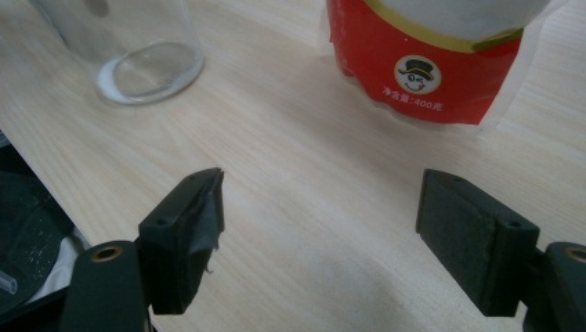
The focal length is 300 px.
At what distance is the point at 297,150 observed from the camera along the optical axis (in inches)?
6.83

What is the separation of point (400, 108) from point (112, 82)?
182 mm

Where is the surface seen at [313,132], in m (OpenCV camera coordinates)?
(0.012, -0.020, 0.180)

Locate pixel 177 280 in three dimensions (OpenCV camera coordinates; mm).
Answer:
(-25, 25, 65)

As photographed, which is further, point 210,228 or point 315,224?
point 315,224

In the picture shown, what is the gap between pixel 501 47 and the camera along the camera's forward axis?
121mm

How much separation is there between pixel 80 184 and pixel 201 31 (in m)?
0.155

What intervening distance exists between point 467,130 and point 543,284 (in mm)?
131

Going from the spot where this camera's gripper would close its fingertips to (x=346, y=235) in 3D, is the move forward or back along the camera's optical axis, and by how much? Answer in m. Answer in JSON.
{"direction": "forward", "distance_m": 0.030}

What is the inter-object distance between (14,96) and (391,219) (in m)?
0.277

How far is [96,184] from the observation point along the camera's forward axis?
17.0 cm

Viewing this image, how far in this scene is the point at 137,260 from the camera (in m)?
0.061

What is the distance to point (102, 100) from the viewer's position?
0.694 feet

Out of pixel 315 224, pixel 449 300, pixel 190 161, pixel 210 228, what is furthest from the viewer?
pixel 190 161

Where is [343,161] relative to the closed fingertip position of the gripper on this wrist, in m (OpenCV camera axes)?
(0.019, -0.009, 0.055)

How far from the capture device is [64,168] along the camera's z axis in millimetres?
179

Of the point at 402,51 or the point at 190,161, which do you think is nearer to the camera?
the point at 402,51

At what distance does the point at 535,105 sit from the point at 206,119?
0.202 metres

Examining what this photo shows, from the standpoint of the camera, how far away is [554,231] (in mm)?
137

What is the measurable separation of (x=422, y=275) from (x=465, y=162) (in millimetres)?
69

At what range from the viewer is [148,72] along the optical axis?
0.648ft

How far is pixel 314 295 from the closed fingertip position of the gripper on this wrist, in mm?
51

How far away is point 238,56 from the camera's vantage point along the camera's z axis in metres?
0.228

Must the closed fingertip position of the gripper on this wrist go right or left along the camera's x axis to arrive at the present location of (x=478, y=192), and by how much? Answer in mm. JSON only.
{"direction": "right", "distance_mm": 41}

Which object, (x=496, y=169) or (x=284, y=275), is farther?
(x=496, y=169)

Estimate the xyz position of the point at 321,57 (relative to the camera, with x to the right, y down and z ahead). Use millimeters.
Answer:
(21, -79, 220)

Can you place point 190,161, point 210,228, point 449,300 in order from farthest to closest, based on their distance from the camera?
1. point 190,161
2. point 449,300
3. point 210,228
